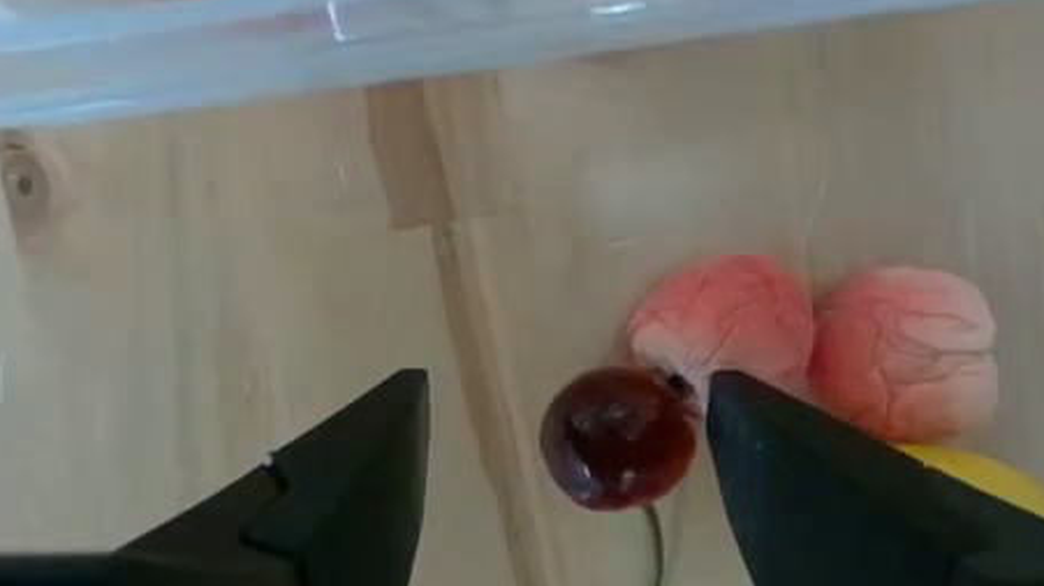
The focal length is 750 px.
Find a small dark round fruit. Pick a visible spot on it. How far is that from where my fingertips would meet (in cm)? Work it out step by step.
Where the fingertips would meet: at (574, 405), depth ~ 11.0 cm
Small dark round fruit: at (619, 441), depth ~ 11.0 cm
Ahead = object depth - fingertip depth = 11.0 - 11.0 = 0.0 cm
Right of the fingertips ~ 0.7 cm
Down from the fingertips ~ 0.5 cm
Distance = sqrt(ahead**2 + right**2 + down**2) = sqrt(0.0**2 + 0.7**2 + 0.5**2) = 0.9 cm
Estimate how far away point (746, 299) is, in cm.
11.1
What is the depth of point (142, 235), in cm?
12.0
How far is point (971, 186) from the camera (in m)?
0.120
